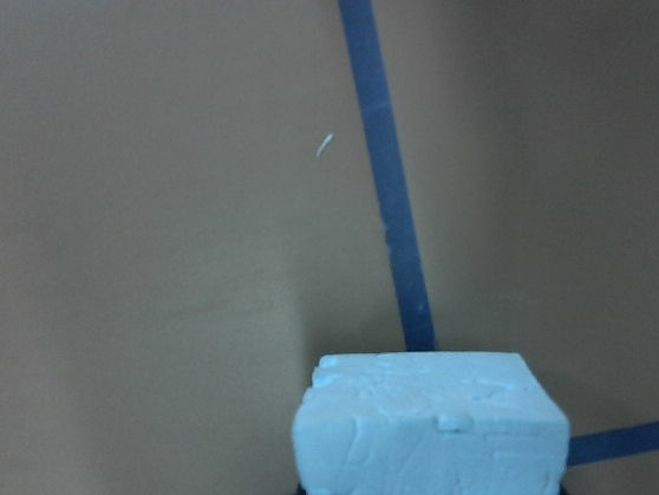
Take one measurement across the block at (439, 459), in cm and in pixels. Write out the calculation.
Real size ≈ 5.8 cm
Edge pixels: (295, 459), (565, 459)
Size in the image = 565 − 295 = 270 px
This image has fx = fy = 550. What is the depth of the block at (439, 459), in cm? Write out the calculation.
Distance from the camera = focal length × real size ÷ size in the image = 550 × 5.8 ÷ 270 = 11.8 cm
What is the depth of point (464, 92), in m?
0.169
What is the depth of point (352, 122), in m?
0.171
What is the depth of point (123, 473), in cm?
18.8
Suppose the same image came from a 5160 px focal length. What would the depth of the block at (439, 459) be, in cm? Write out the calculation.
Distance from the camera = focal length × real size ÷ size in the image = 5160 × 5.8 ÷ 270 = 110.8 cm
